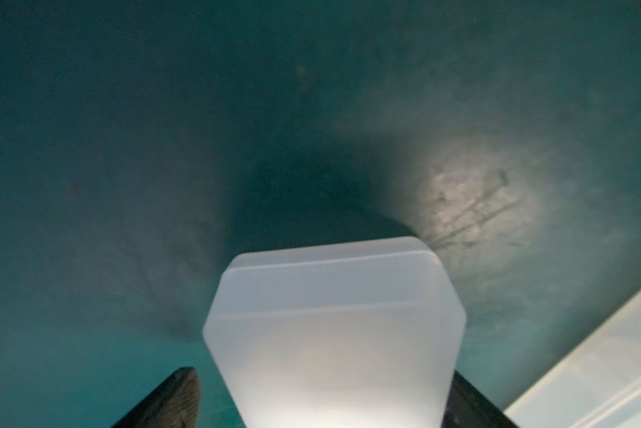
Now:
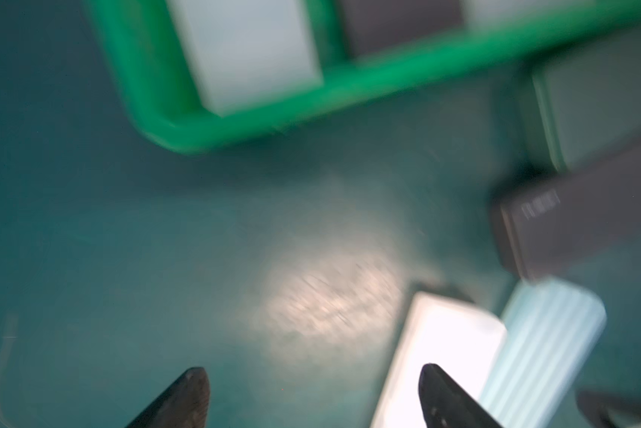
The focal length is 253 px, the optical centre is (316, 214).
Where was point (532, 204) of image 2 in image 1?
out of view
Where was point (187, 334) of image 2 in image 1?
[114, 335]
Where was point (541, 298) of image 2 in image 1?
out of view
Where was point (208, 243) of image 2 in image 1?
[74, 157]
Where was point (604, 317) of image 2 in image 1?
out of view
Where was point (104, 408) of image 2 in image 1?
[41, 411]
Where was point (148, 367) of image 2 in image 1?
[74, 374]
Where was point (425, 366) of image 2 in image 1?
moved
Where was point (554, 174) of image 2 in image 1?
out of view
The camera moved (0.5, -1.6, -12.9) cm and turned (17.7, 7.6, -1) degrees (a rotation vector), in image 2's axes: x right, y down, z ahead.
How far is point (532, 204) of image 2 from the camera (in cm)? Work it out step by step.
In image 1: out of view, so can't triangulate
Depth ≈ 18.6 cm
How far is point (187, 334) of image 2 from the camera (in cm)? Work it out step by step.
In image 1: (114, 335)
Lens distortion: small, but non-square pixels can throw off triangulation
Depth ≈ 20.5 cm
